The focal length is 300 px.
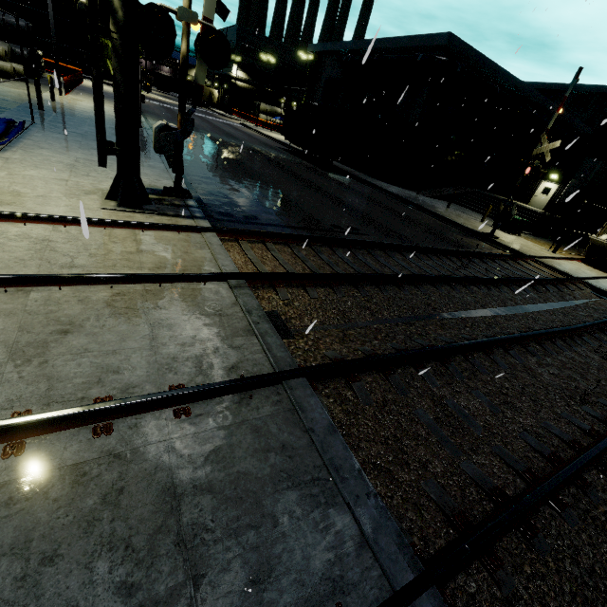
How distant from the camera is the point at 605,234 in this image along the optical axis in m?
17.2

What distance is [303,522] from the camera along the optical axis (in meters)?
2.38

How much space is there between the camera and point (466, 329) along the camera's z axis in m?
6.48

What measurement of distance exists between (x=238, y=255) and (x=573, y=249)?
2731 centimetres

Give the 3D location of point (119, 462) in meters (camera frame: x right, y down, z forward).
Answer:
(-1.45, 1.25, 2.39)

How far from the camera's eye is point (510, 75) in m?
26.1

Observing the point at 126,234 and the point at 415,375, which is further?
the point at 126,234

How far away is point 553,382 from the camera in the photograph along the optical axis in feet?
18.1

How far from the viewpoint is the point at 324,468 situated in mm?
2801

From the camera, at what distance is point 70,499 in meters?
2.11

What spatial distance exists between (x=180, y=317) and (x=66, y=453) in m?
1.99

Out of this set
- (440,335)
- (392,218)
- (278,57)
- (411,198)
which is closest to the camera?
(440,335)

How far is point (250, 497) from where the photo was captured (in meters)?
2.43

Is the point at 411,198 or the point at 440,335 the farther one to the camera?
the point at 411,198

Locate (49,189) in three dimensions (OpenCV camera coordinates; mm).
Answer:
(-5447, -2454, 6516)

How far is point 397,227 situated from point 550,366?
9.16 m

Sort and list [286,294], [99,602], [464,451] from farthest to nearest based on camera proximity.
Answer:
[286,294] → [464,451] → [99,602]

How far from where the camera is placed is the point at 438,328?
20.4ft

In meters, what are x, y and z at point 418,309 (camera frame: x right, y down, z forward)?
(2.60, 0.14, 6.84)

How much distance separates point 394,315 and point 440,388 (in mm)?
2127

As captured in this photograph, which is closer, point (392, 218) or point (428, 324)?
point (428, 324)

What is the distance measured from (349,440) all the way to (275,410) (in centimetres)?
86

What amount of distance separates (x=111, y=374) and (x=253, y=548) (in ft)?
6.84
